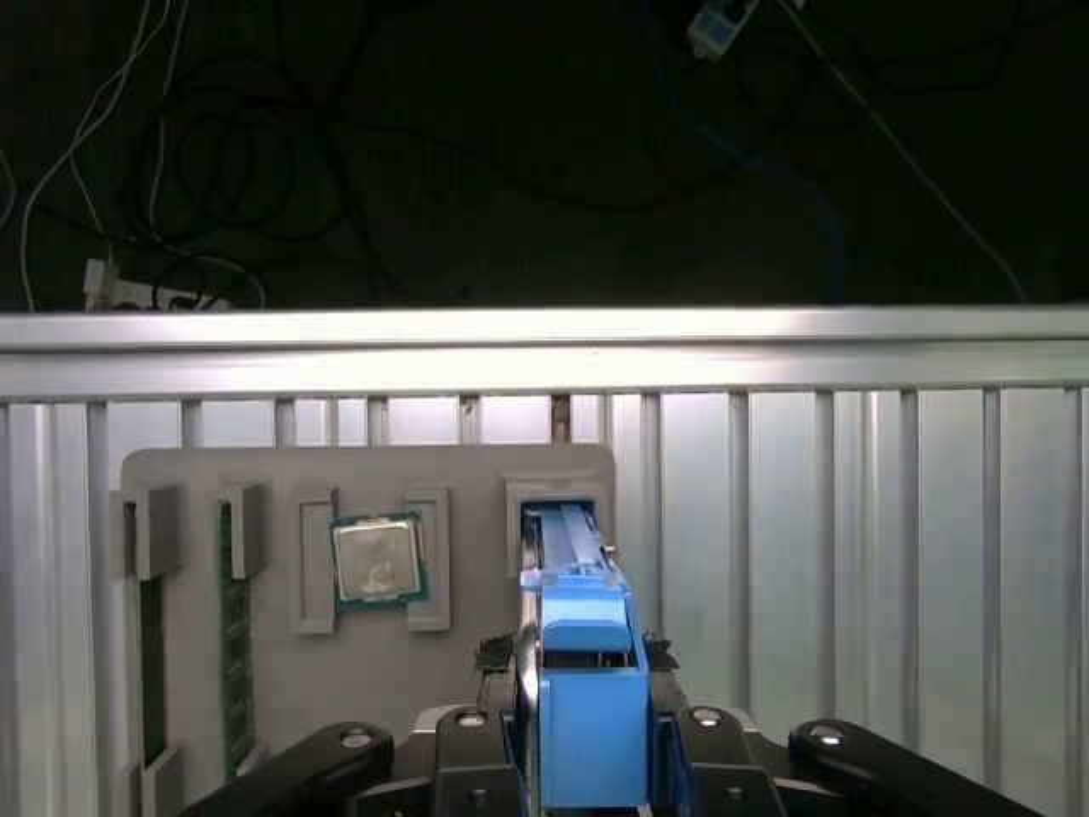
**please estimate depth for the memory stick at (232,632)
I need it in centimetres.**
26.2 centimetres

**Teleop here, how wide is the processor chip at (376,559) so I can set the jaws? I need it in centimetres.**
3.6 centimetres

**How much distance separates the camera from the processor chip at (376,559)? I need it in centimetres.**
26.9 centimetres

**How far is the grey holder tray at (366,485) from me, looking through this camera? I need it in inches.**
10.9 inches

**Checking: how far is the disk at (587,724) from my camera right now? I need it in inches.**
4.9 inches

